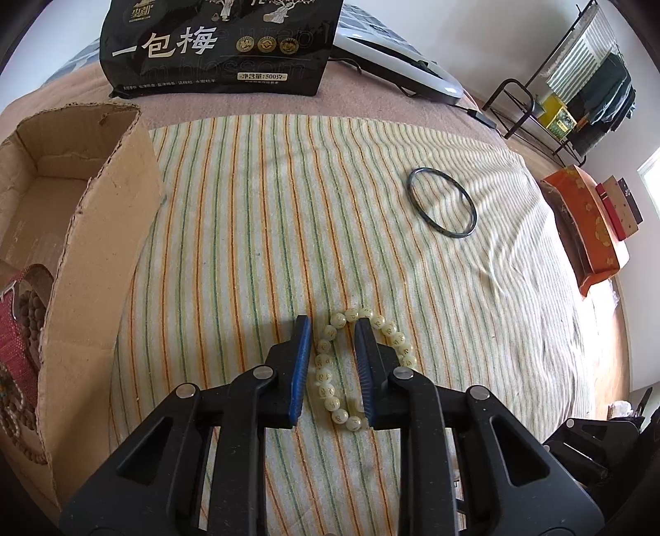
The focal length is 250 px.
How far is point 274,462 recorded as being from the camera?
89 mm

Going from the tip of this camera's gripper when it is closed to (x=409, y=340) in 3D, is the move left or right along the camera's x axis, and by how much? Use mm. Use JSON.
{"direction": "right", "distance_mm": 45}

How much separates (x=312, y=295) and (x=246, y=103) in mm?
180

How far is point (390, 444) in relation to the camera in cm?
10.6

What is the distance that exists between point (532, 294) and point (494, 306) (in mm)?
72

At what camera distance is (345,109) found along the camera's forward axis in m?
0.218

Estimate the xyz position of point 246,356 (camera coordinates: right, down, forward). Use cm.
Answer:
(-3.9, 4.5, 10.7)

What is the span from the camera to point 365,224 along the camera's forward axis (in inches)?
6.18

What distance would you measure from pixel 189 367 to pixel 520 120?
1908 mm

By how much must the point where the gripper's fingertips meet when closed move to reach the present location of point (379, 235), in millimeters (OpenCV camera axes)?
(30, -50, 26)

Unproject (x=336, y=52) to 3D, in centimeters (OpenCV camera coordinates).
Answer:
(0.8, -28.2, 26.2)

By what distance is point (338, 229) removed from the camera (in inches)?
5.89

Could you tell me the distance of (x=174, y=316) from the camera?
0.104m

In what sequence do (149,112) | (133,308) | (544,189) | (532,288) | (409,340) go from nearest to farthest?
(133,308) < (409,340) < (149,112) < (532,288) < (544,189)

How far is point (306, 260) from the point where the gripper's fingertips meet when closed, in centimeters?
3.7

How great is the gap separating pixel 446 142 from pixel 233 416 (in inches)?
11.69

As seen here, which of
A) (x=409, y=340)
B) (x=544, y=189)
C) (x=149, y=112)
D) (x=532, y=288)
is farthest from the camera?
(x=544, y=189)

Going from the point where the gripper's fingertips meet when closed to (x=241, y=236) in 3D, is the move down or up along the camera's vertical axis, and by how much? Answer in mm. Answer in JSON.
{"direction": "up", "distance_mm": 47}

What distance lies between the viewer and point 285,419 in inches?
2.48

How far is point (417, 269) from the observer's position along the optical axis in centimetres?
15.4

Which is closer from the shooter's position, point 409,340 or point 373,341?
point 373,341

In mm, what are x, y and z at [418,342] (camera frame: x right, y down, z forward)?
(51, 48, 135)

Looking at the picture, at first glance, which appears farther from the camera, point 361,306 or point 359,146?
point 359,146

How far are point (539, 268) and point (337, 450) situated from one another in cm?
26.2

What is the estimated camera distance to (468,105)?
354 millimetres

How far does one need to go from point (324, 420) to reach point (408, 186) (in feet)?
0.547

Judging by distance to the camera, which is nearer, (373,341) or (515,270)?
(373,341)
